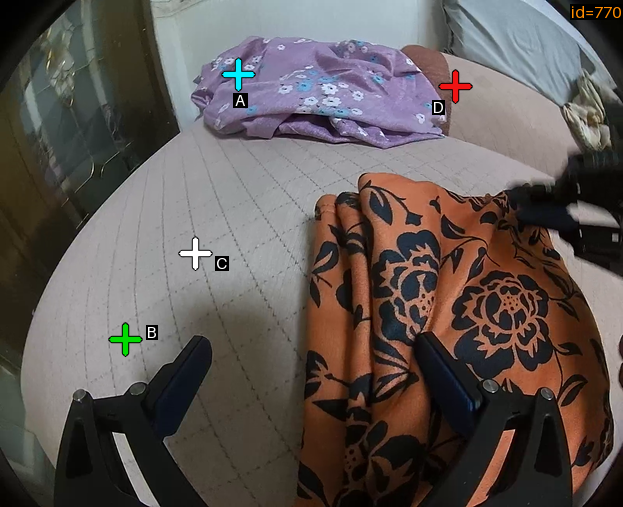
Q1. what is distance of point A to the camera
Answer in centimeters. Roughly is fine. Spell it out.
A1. forty-five centimetres

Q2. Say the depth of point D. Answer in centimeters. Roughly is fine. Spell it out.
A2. thirty-four centimetres

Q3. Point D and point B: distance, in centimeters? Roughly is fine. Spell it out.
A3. sixty-eight centimetres

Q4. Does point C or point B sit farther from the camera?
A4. point C

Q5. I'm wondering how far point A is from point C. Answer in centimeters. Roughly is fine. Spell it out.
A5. fifty-six centimetres

